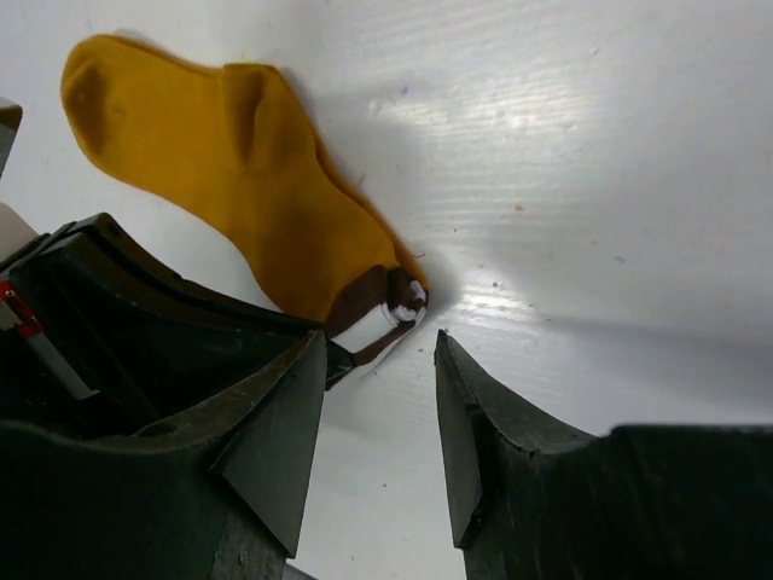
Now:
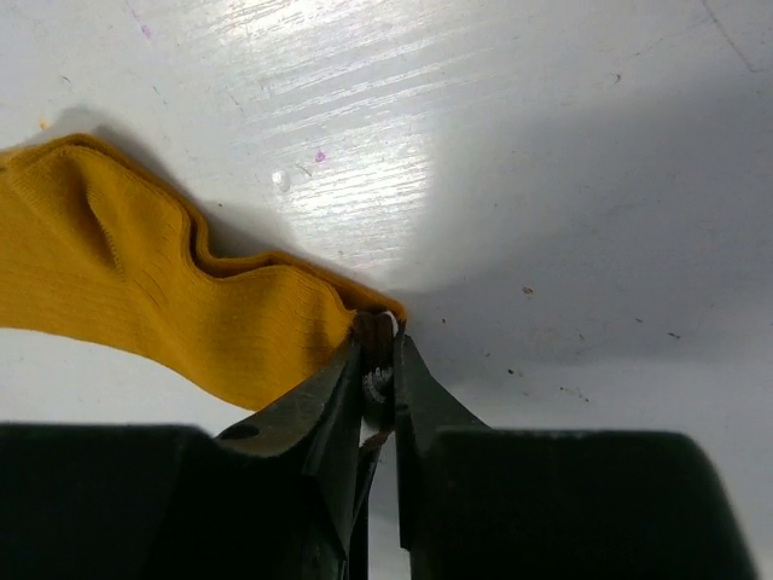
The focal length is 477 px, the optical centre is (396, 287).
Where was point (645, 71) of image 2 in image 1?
[612, 47]
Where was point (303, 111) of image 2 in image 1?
[403, 58]
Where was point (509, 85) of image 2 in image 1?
[530, 50]
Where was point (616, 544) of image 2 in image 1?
on the gripper
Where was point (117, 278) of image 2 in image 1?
[243, 165]
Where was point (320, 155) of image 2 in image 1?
[405, 88]
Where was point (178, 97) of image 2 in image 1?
[331, 43]
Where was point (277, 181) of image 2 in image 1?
[372, 107]
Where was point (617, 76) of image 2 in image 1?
[596, 49]
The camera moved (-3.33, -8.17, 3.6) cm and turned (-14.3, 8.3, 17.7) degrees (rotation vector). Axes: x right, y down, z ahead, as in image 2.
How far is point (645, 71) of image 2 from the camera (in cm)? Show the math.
Match in image 1: (612, 47)
Lens distortion: small
Corrected for the turn = (612, 47) rotated by (14.3, -8.3, -17.7) degrees = (454, -166)
Shift in y = -166 - 71 = -237 px
Pixels from centre = -166 - 287 = -453 px
Depth = (focal length · move down - pixels from centre · move ahead) / shift = (477 · (-8.17) - (-453) · 3.6) / (-237) = (-3897.09 - (-1630.8)) / (-237) = -2266.29 / (-237) = 9.6 cm
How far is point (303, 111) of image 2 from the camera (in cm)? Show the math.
Match in image 1: (403, 58)
Lens distortion: small
Corrected for the turn = (403, 58) rotated by (14.3, -8.3, -17.7) degrees = (224, -95)
Shift in y = -95 - 111 = -206 px
Pixels from centre = -95 - 287 = -382 px
Depth = (focal length · move down - pixels from centre · move ahead) / shift = (477 · (-8.17) - (-382) · 3.6) / (-206) = (-3897.09 - (-1375.2)) / (-206) = -2521.89 / (-206) = 12.2 cm
